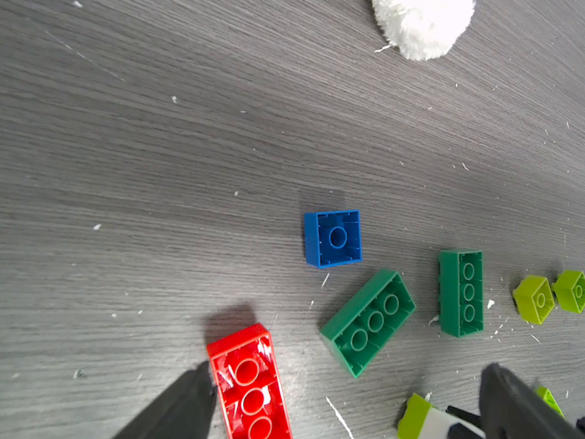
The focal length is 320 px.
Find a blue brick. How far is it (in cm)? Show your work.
Position in the image: (330, 229)
Edges: (305, 241), (360, 237)
Apparent span = √((360 − 305)² + (241 − 237)²) = 55 px
Real span ≈ 3.7 cm
Depth = focal length × real span ÷ apparent span = 320 × 3.7 ÷ 55 = 21.5 cm
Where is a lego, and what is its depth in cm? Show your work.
Position in the image: (359, 330)
Edges: (350, 299), (389, 338)
Apparent span = √((389 − 350)² + (338 − 299)²) = 55 px
Real span ≈ 3.7 cm
Depth = focal length × real span ÷ apparent span = 320 × 3.7 ÷ 55 = 21.5 cm
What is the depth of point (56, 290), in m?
0.147
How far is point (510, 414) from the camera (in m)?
0.075
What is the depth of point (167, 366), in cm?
16.9
